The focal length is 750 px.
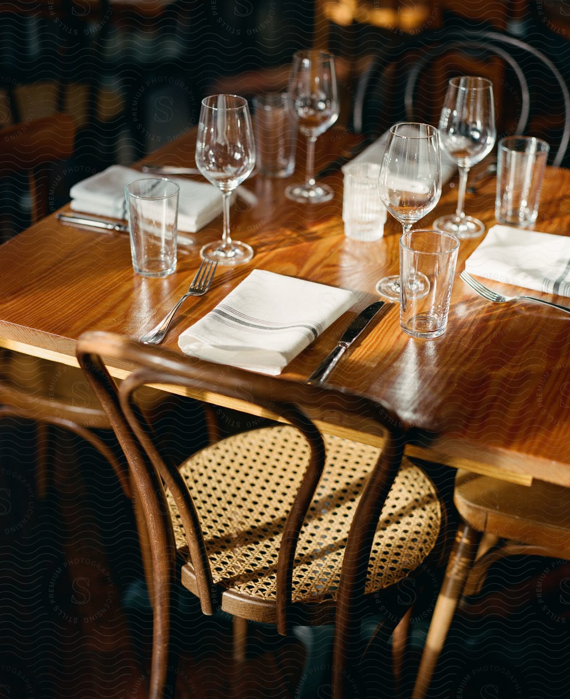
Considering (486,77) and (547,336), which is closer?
(547,336)

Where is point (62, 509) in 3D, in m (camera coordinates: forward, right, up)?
(1.58, -0.47, -0.33)

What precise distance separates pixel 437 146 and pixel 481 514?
49 cm

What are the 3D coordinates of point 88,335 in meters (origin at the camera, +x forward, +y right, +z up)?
(0.71, -0.19, 0.01)

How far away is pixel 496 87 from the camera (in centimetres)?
217

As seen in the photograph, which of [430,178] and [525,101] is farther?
[525,101]

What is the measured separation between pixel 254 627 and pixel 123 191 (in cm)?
81

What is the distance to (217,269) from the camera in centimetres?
110

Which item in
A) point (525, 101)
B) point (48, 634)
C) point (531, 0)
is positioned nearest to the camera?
point (48, 634)

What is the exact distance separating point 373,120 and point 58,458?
185cm

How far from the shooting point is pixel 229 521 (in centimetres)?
104

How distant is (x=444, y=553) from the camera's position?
1.04 meters

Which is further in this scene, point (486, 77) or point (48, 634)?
point (486, 77)

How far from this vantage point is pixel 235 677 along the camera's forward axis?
129cm

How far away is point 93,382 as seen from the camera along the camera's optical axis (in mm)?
771

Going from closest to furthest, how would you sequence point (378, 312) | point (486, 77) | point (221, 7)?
point (378, 312)
point (486, 77)
point (221, 7)

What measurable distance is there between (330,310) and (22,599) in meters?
0.88

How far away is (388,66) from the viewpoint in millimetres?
1688

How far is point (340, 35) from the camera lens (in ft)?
9.90

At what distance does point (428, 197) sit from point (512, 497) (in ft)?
1.37

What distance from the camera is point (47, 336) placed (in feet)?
3.09

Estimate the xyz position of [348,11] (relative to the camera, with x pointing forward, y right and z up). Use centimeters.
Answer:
(296, 25, 133)

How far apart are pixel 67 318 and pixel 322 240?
16.5 inches
